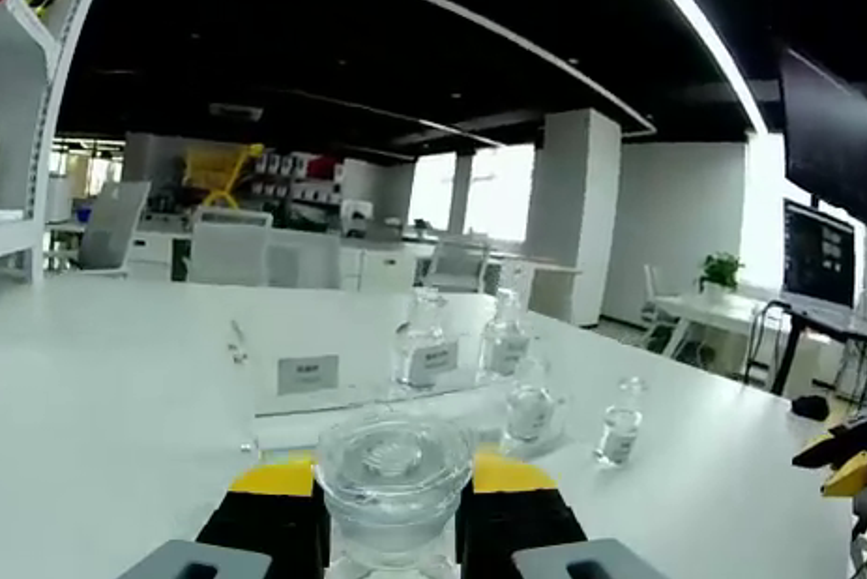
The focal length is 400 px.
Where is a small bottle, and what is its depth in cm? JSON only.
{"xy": [504, 340], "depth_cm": 39.2}
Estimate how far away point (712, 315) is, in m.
1.588
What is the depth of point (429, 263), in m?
2.803
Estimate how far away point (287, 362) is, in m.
0.274
